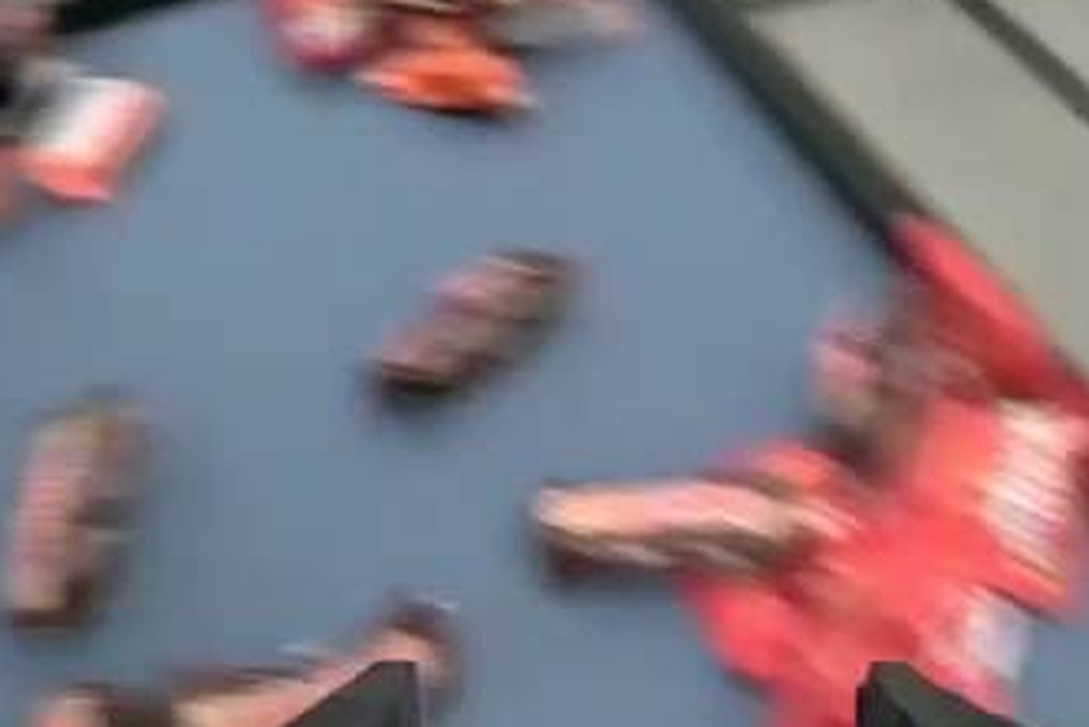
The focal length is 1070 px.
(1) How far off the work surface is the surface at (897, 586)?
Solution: roughly 2.7 cm
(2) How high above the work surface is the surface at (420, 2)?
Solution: roughly 3.1 cm
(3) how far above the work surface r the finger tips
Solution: roughly 21.8 cm
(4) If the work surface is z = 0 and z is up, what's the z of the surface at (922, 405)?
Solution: roughly 2.3 cm
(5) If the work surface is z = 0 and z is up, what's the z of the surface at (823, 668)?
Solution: roughly 2.0 cm
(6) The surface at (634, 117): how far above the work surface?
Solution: roughly 0.0 cm
